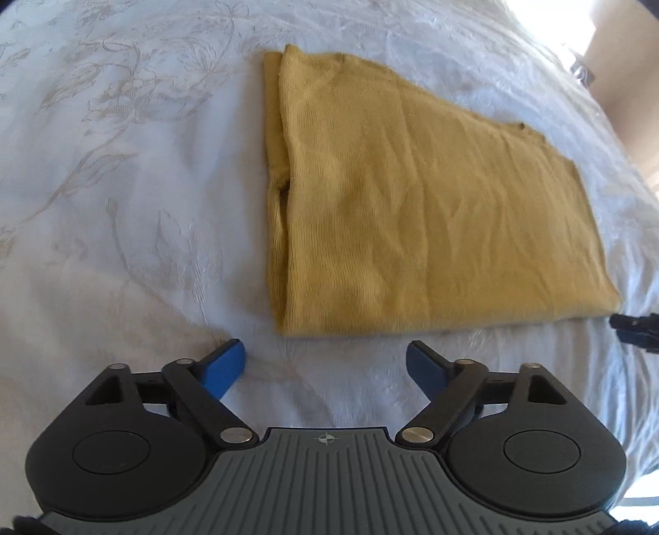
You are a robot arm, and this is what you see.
Taking depth into account, point x=385, y=353 and point x=369, y=98 are 200 mm apart.
From the lens, point x=76, y=167 is about 134 mm away.
Measured from the camera, point x=522, y=100 is 352 mm away.
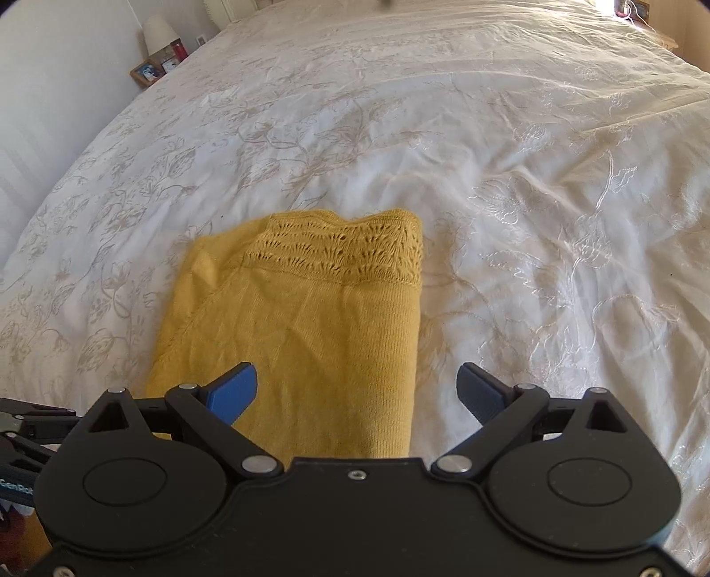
Taking depth into account, point x=490, y=423 and point x=518, y=348 are 128 mm apart.
From the lens, point x=579, y=239 is about 215 mm away.
Measured from the camera, point x=195, y=535 is 36 mm away.
